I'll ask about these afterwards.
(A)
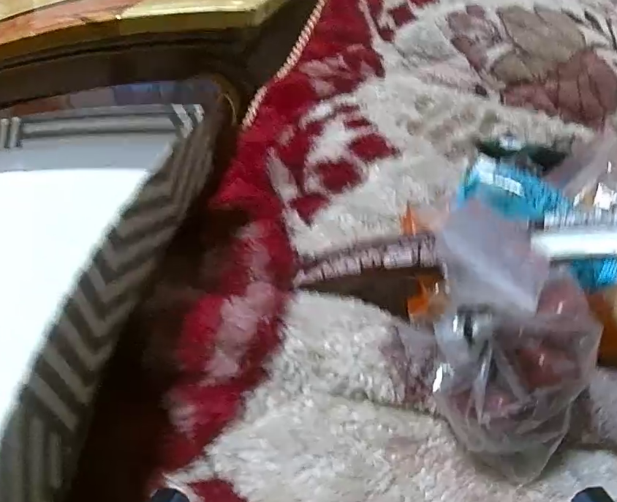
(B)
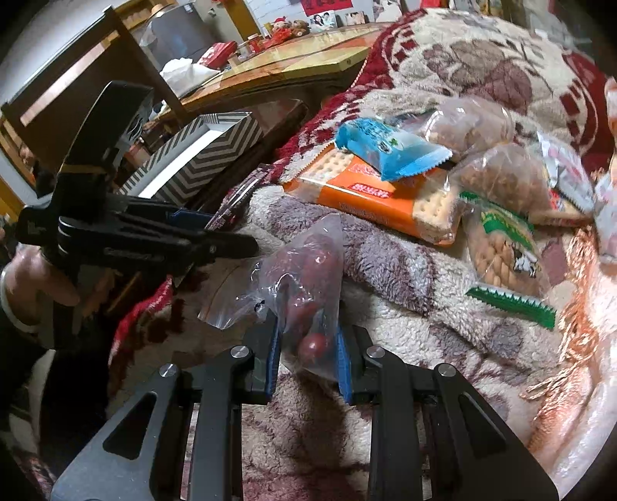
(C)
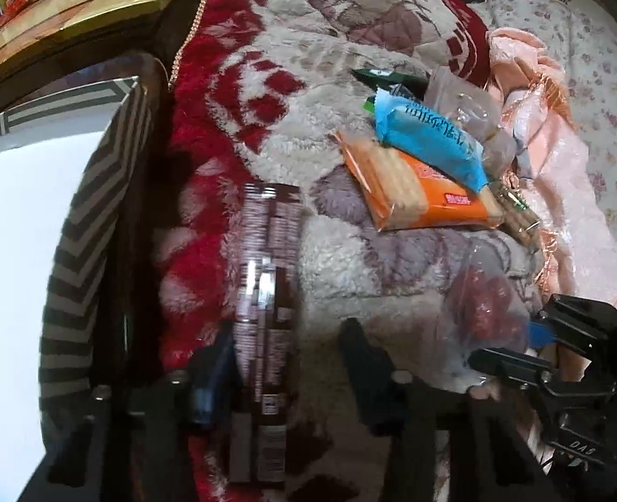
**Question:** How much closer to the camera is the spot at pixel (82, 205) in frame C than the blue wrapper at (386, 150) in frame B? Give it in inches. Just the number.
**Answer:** 2.0

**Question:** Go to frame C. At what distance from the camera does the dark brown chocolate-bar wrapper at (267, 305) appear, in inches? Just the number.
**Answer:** 4.1

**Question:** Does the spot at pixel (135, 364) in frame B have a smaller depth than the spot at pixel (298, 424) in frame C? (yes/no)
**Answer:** No.

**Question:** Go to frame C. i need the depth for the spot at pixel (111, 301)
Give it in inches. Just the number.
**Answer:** 3.7

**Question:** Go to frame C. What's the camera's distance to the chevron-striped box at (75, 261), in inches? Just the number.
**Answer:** 2.7

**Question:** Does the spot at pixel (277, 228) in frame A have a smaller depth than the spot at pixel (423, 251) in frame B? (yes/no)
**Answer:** No.

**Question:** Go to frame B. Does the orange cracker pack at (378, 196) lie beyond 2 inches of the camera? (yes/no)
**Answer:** Yes.

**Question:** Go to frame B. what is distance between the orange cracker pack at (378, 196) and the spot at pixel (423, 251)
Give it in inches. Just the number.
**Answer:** 1.6

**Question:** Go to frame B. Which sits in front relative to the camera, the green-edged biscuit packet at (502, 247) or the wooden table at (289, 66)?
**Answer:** green-edged biscuit packet

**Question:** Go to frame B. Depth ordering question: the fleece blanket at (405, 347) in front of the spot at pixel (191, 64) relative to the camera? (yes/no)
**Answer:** Yes.

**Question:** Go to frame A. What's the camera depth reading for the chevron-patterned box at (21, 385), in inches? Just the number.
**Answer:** 4.0

